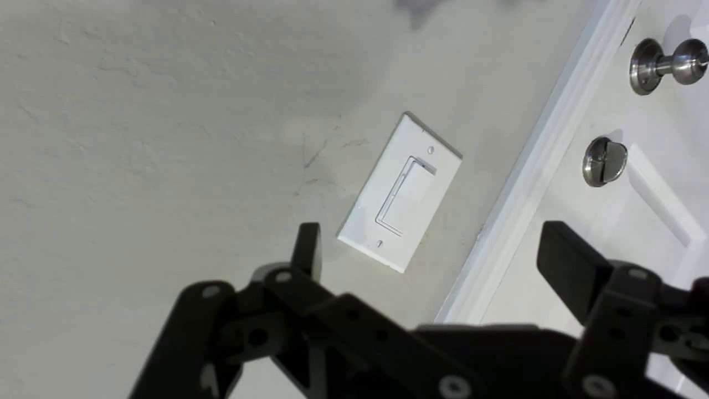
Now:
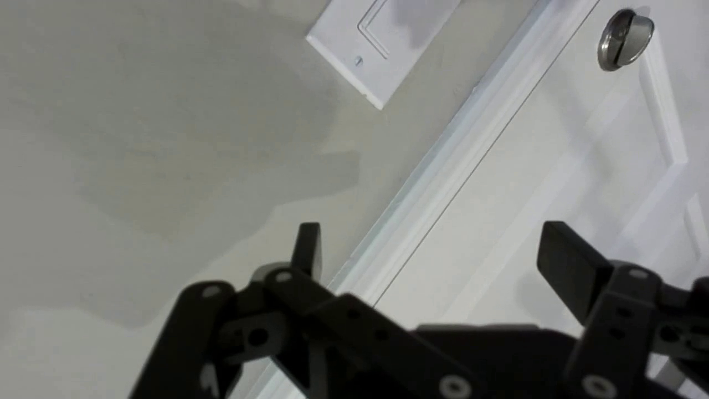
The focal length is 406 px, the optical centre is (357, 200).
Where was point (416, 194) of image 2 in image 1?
hidden
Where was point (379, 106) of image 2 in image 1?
[401, 271]
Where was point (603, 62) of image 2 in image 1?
[590, 181]
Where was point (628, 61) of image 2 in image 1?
[613, 177]
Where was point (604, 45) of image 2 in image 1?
[587, 168]
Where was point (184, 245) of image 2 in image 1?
out of view
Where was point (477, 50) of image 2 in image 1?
[474, 206]
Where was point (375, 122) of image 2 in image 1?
[400, 282]
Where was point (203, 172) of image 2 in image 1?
hidden
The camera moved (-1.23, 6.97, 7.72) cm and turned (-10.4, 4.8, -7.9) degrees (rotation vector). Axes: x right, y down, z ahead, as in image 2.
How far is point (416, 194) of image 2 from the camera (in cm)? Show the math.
Same point in image 1: hidden, so can't triangulate
Depth by eye ≈ 35.6 cm
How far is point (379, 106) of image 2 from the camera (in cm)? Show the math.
Same point in image 1: (401, 271)
Lens distortion: small
Corrected for the turn = (401, 271) rotated by (10.4, -4.8, 7.9) degrees = (361, 200)
Disparity in y = 200 - 106 = 94 px
Pixels from centre = 200 - 200 = 0 px
Depth = (focal length * move down - pixels from centre * move ahead) / disparity = (406 * 6.97 - 0 * 7.72) / 94 = (2829.82 - 0) / 94 = 2829.82 / 94 = 30.1 cm
